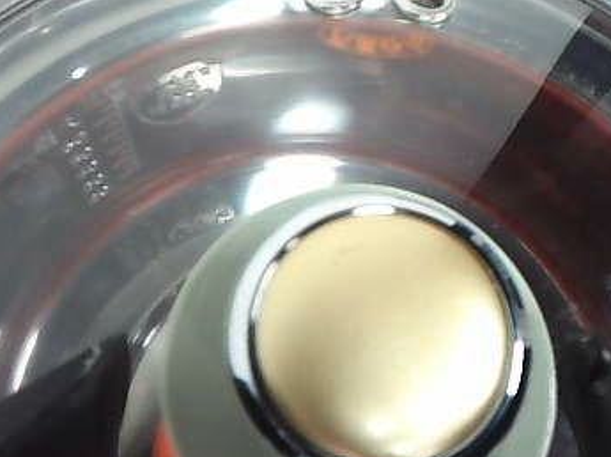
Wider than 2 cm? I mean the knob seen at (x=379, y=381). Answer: yes
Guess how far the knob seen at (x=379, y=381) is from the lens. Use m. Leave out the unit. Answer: 0.115
